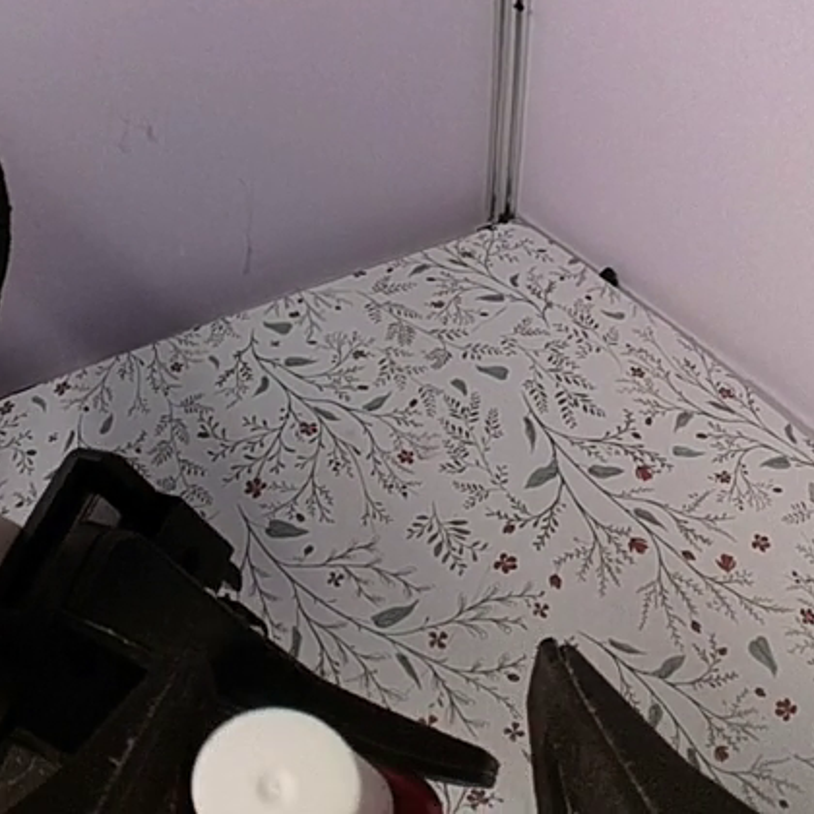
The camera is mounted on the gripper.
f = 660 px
whats the distance gripper tips -> the white cap near <272, 760>
[A] 22.9 centimeters
[B] 5.0 centimeters
[C] 10.7 centimeters
[B]
